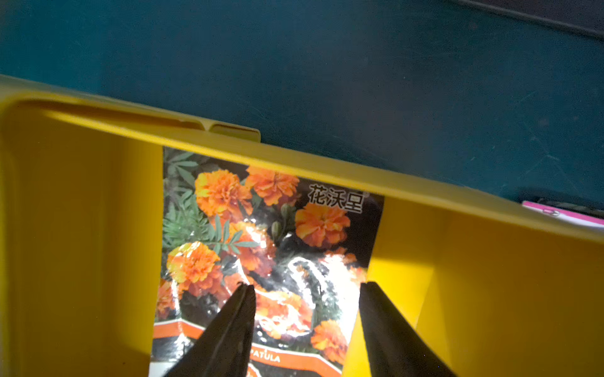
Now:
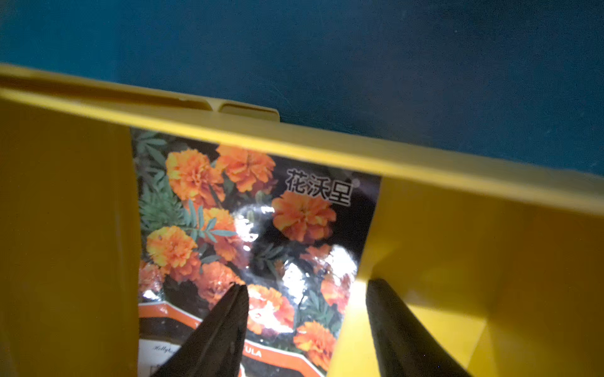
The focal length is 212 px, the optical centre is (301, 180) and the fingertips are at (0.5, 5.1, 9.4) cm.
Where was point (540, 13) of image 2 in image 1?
[464, 72]
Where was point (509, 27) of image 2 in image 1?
[443, 79]
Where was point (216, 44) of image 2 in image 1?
[203, 67]
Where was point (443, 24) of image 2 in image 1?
[395, 72]
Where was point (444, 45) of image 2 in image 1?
[396, 87]
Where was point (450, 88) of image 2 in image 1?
[400, 121]
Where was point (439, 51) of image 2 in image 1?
[392, 92]
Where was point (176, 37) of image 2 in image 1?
[164, 58]
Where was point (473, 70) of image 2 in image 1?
[418, 109]
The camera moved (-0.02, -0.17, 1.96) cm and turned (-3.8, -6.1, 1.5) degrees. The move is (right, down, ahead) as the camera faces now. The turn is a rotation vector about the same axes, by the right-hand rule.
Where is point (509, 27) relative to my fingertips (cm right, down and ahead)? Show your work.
In image 1: (443, 79)
Lens distortion: small
With the camera's turn undone = (443, 79) rotated by (3.8, 6.1, -1.5) degrees = (481, 47)
Disparity in x = 481 − 509 = -28 px
Pixels from centre = 481 − 301 = 180 px
Depth = (focal length × move right − pixels from centre × move ahead) / disparity = (212 × (-0.02) − 180 × 1.96) / (-28) = (-4.24 − 352.8) / (-28) = -357.04 / (-28) = 12.8 cm
Right of the camera ≈ 12.7 cm
Down from the camera ≈ -8.7 cm
From the fingertips = (right, down, depth) − fingertips = (12.7, -8.7, 12.8) − (0.5, 5.1, 9.4) = (12.2, -13.8, 3.4) cm
Between the fingers? no
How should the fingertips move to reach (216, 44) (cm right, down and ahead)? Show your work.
In image 1: (203, 67)
Lens distortion: small
With the camera's turn undone = (203, 67) rotated by (3.8, 6.1, -1.5) degrees = (223, 56)
Disparity in y = 56 − 44 = 12 px
Pixels from centre = 56 − 180 = -124 px
Depth = (focal length × move down − pixels from centre × move ahead) / disparity = (212 × (-0.17) − (-124) × 1.96) / 12 = (-36.04 − (-243.04)) / 12 = 207 / 12 = 17.2 cm
Right of the camera ≈ -6.9 cm
Down from the camera ≈ -10.3 cm
From the fingertips = (right, down, depth) − fingertips = (-6.9, -10.3, 17.2) − (0.5, 5.1, 9.4) = (-7.4, -15.4, 7.8) cm
Between the fingers? no
